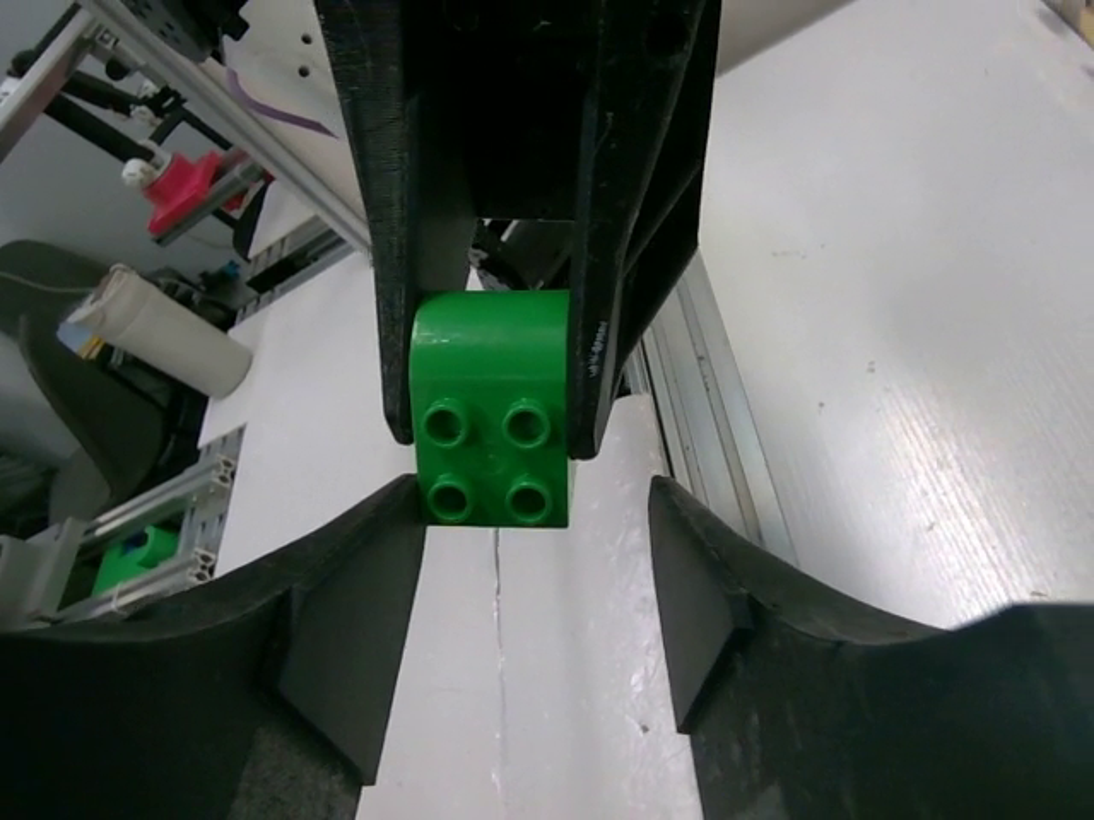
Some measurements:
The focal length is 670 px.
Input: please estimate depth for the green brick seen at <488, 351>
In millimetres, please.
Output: 133 millimetres
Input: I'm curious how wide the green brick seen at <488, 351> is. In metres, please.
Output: 0.031 metres
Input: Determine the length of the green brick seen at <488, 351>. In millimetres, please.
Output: 49 millimetres
